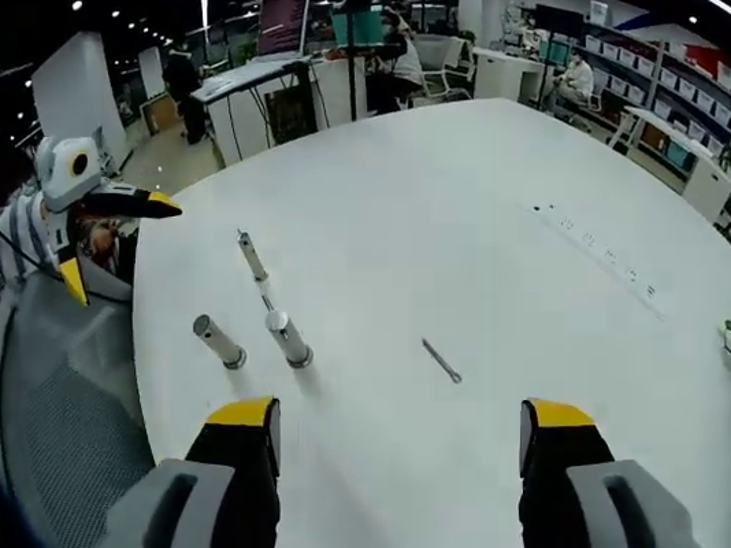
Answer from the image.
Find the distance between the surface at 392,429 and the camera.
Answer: It's roughly 20.8 cm from the lens.
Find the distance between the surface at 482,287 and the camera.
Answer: It's roughly 29.3 cm from the lens.
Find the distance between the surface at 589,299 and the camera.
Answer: It's roughly 26.5 cm from the lens.
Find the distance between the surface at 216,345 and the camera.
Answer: It's roughly 22.0 cm from the lens.
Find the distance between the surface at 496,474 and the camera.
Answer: It's roughly 17.0 cm from the lens.
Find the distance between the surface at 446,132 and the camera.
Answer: It's roughly 57.2 cm from the lens.
